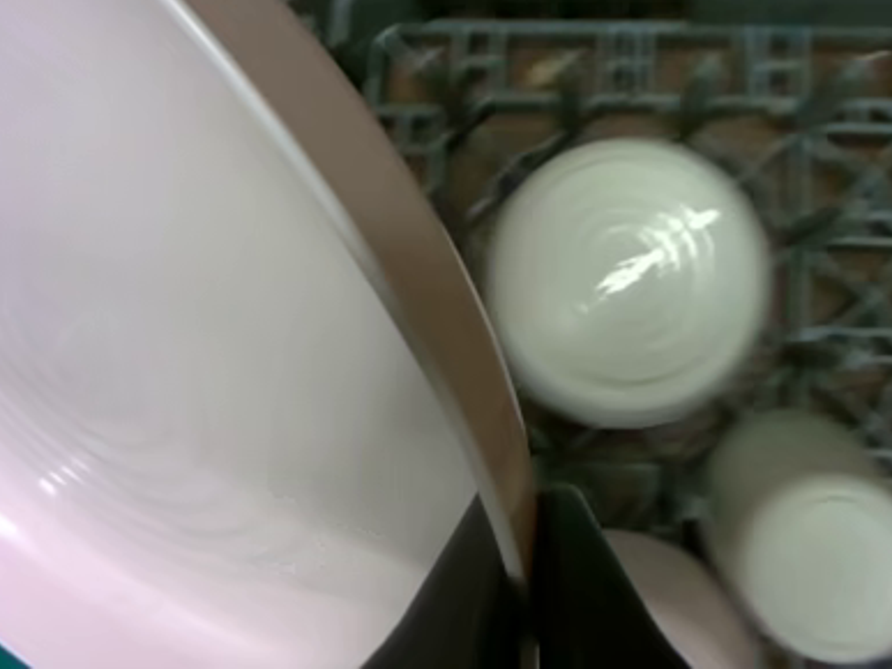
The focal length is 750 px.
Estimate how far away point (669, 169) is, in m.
0.264
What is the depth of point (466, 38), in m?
0.361
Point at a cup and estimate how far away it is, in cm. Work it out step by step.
Location: (817, 531)
Edge pixels: (741, 601), (886, 483)
Apparent size = √((886 - 741)² + (601 - 483)²) = 187 px
True size ≈ 5.7 cm
Distance = focal length · true size / apparent size = 750 · 5.7 / 187 = 22.9 cm
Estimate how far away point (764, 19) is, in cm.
33.5
